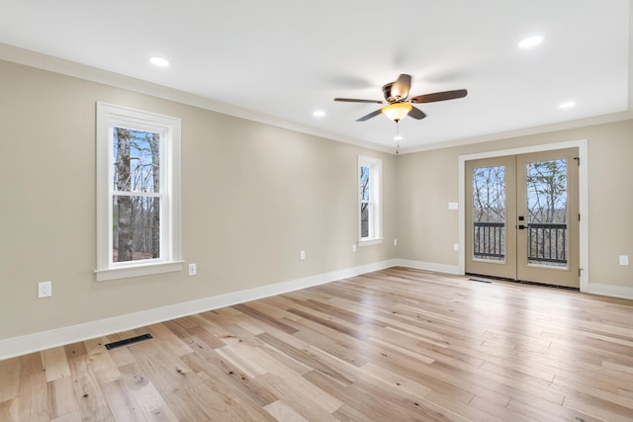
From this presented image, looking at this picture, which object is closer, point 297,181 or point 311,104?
point 311,104

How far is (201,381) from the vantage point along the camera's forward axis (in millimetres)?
2148

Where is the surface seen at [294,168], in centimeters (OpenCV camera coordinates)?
(-33, -63, 465)

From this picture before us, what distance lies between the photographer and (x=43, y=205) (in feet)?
8.74

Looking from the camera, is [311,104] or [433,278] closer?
[311,104]

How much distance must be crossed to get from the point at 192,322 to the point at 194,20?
2760mm

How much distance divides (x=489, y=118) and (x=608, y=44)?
1952 mm

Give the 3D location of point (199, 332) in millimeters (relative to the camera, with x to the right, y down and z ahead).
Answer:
(-1124, 1166, 3012)

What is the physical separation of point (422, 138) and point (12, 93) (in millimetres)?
5356

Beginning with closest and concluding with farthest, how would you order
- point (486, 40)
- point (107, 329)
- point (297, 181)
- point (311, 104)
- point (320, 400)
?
point (320, 400) < point (486, 40) < point (107, 329) < point (311, 104) < point (297, 181)

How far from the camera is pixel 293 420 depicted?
1748 mm

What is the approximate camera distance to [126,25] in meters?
2.23

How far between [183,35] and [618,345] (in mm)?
4384

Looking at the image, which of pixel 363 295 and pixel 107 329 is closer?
pixel 107 329

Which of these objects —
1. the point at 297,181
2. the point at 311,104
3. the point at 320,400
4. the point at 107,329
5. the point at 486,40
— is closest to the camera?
the point at 320,400

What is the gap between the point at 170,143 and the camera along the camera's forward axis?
135 inches

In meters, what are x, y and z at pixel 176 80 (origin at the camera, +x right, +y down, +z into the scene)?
(-1.41, -1.31, 3.16)

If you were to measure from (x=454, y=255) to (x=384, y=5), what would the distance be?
4.80 meters

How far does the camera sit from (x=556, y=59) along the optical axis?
8.91 ft

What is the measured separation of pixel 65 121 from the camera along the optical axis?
277 cm

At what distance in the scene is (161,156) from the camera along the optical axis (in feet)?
11.4

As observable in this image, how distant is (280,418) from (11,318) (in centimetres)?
238

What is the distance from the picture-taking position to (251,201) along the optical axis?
412 centimetres
